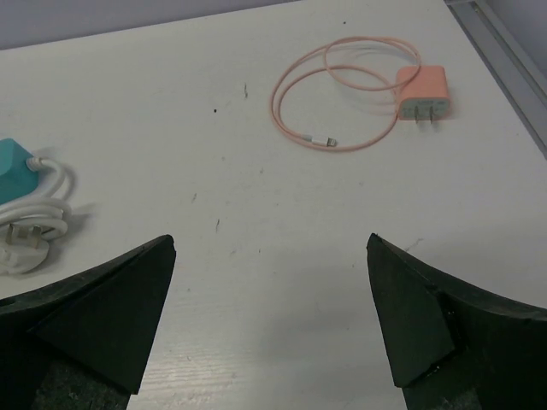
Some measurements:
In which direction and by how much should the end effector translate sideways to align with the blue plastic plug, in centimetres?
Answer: Left by 23.5 cm.
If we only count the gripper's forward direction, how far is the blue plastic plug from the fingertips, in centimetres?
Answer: 12.7 cm.
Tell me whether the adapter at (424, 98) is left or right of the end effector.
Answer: Right.
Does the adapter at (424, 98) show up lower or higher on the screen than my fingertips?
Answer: Higher.
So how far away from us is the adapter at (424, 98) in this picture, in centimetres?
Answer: 28.4 cm.
